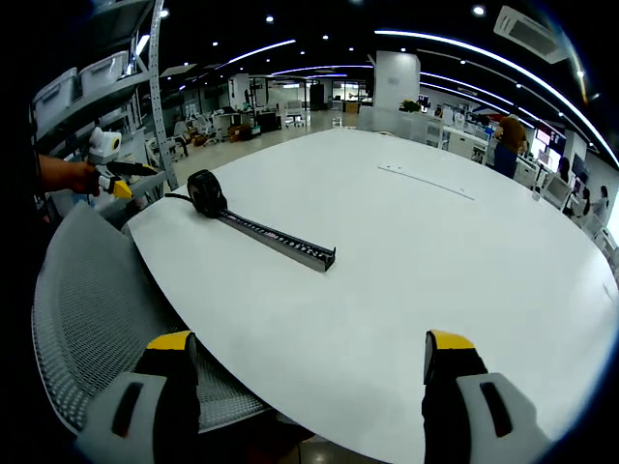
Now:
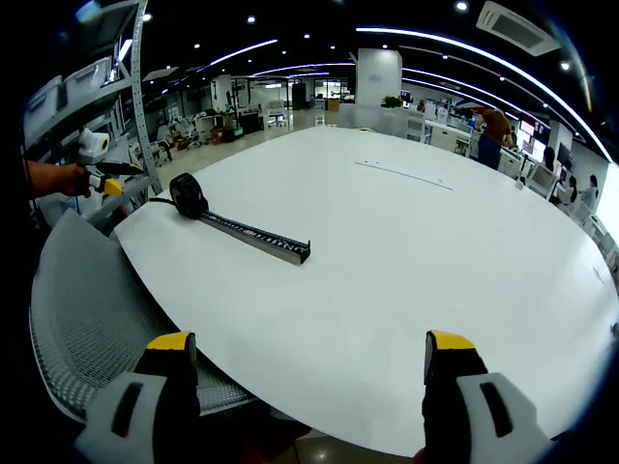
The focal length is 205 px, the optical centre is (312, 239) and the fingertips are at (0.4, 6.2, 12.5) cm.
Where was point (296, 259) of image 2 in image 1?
[320, 265]
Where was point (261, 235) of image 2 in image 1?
[284, 238]
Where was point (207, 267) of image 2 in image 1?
[225, 269]
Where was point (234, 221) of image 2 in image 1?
[255, 223]
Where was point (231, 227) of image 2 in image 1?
[251, 228]
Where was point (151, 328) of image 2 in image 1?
[161, 327]
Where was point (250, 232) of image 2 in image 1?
[272, 235]
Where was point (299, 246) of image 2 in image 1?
[324, 252]
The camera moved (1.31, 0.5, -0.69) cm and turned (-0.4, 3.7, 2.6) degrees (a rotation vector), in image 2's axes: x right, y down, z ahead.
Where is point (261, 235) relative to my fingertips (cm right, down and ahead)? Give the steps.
Match in image 1: (284, 238)
Lens distortion: small
Corrected for the turn = (284, 238) rotated by (0.4, -3.7, -2.6) degrees = (270, 238)
Parallax in x = 270 − 261 = 9 px, too small to triangulate
Estimated depth ≈ 30.3 cm
Right of the camera ≈ -7.7 cm
Down from the camera ≈ -0.5 cm
From the fingertips = (right, down, depth) − fingertips = (-7.7, -0.5, 30.3) − (0.4, 6.2, 12.5) = (-8.1, -6.7, 17.8) cm
Between the fingers? no
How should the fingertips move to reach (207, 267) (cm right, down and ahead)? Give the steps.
Match in image 1: (225, 269)
Lens distortion: small
Corrected for the turn = (225, 269) rotated by (0.4, -3.7, -2.6) degrees = (211, 273)
Parallax in y = 273 − 267 = 6 px, too small to triangulate
Estimated depth ≈ 26.5 cm
Right of the camera ≈ -15.1 cm
Down from the camera ≈ 4.1 cm
From the fingertips = (right, down, depth) − fingertips = (-15.1, 4.1, 26.5) − (0.4, 6.2, 12.5) = (-15.5, -2.1, 14.0) cm
Between the fingers? no
